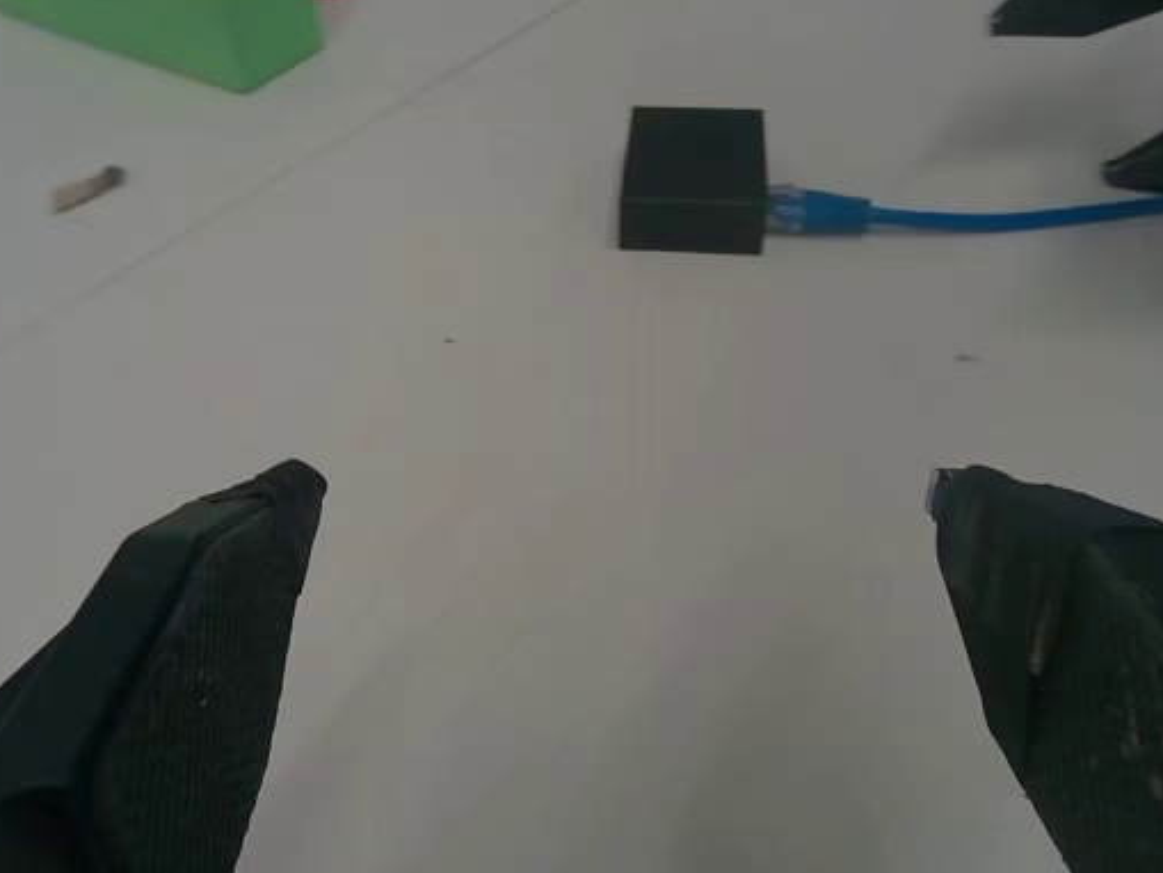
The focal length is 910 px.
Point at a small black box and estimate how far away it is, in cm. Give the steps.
Pixel: (695, 177)
Edge pixels: (623, 177), (765, 183)
Size in the image = √((765 - 623)² + (183 - 177)²) = 142 px
Actual size ≈ 4.1 cm
Depth = focal length · actual size / size in the image = 910 · 4.1 / 142 = 26.3 cm
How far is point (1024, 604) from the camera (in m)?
0.081
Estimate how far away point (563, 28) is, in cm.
37.3
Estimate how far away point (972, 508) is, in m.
0.092
